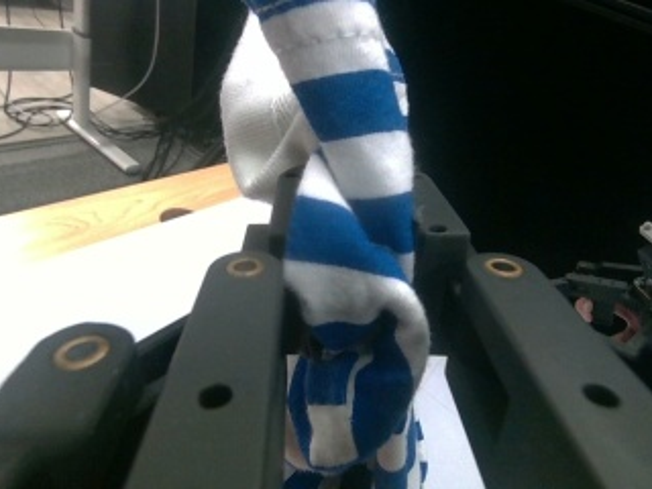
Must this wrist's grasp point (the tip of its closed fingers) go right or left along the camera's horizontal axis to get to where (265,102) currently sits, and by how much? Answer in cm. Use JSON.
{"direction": "left", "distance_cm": 1.9}

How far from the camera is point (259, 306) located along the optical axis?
70mm

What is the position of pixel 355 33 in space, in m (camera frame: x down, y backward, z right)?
(-0.035, -0.073, 0.005)

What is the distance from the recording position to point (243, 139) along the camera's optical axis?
122 mm

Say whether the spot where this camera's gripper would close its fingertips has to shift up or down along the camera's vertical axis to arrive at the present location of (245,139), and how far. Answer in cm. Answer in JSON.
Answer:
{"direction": "up", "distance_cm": 2.4}

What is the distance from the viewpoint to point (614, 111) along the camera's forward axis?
0.95 m

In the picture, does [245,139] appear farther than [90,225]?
No

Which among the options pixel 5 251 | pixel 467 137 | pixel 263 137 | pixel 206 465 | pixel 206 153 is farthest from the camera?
pixel 206 153

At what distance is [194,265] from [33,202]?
1.32 metres

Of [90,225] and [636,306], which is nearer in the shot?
[636,306]

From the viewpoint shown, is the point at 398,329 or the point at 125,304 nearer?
the point at 398,329

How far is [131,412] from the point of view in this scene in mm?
61

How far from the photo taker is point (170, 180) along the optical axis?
1.889ft

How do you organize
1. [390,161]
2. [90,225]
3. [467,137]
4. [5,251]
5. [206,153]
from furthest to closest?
1. [206,153]
2. [467,137]
3. [90,225]
4. [5,251]
5. [390,161]

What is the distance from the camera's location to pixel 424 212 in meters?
0.10

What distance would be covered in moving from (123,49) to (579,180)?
1.84m

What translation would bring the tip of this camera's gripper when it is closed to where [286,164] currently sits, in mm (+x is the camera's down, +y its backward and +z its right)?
(-15, -1, -13)

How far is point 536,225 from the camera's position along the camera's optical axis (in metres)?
1.10

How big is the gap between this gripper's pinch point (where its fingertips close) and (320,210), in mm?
29

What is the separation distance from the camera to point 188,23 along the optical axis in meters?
1.72

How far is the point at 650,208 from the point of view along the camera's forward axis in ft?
3.12

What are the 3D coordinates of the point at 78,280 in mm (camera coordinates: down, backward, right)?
(30, -363, -206)

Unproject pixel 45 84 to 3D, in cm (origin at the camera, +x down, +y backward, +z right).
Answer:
(-79.0, -214.7, -138.3)

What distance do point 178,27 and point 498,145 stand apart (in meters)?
1.35

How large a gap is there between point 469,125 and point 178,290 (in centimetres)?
96.0

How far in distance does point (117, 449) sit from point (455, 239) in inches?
2.65

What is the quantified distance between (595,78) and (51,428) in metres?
1.16
